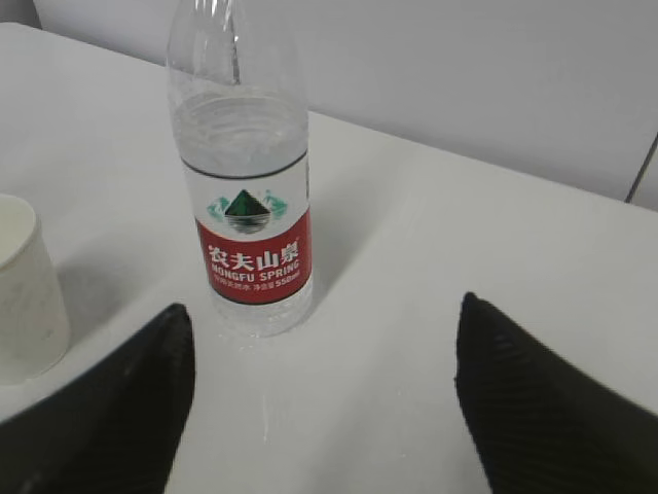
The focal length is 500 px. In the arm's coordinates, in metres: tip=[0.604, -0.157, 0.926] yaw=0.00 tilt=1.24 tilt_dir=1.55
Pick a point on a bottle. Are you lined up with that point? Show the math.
Bottle: pixel (253, 226)
Spot straight below the gripper: below the picture
Error right in the picture ≈ -0.030 m
Error up in the picture ≈ 0.111 m
Picture right, in the arm's axes = (cos(yaw), sin(yaw)) = (cos(0.00), sin(0.00)) = (1.000, 0.000)
Picture up, in the arm's axes = (-sin(yaw), cos(yaw)) = (0.000, 1.000)
Move = error right × picture right + error up × picture up = -0.030 × (1.000, 0.000) + 0.111 × (0.000, 1.000) = (-0.030, 0.111) m
New position = tip + move = (0.604, -0.157) + (-0.030, 0.111) = (0.574, -0.046) m
Length of the move = √((-0.030)² + 0.111²) = 0.115 m
Lined up (within 0.02 m)? 0.115 ≥ 0.02, so no
